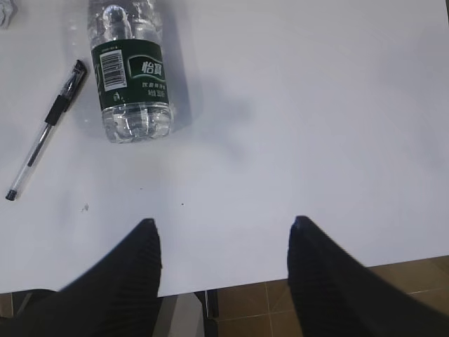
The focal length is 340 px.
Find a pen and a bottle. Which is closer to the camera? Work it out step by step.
Pen: pixel (72, 86), depth ~ 33.8 cm
Bottle: pixel (123, 27), depth ~ 29.2 cm
Depths: 29.2 < 33.8
Closer: bottle
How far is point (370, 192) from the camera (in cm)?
35.2
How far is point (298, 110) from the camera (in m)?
0.350
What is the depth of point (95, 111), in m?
0.347
